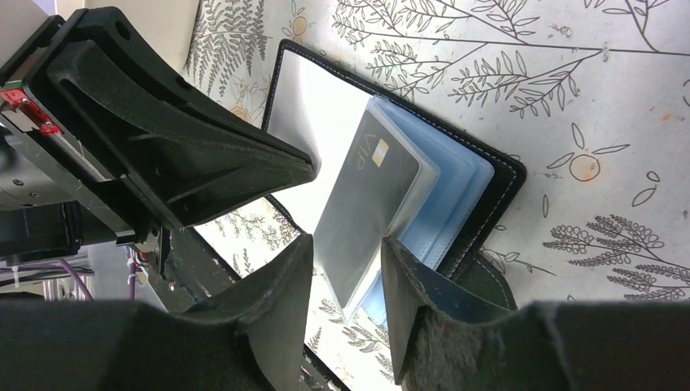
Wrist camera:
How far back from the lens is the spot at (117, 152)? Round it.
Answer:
15 cm
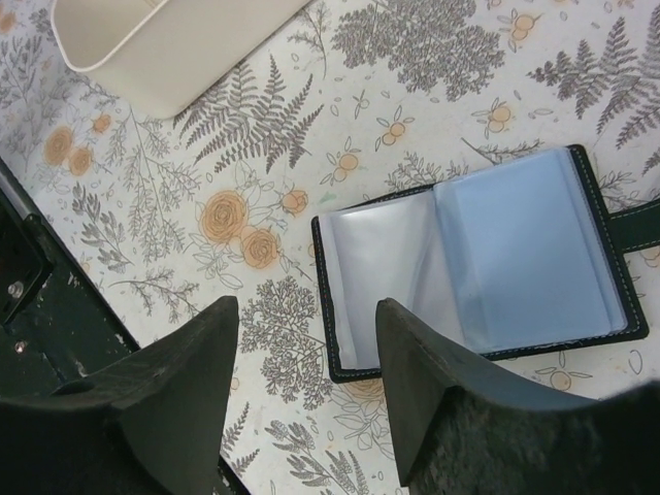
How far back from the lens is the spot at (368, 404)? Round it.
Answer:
25 cm
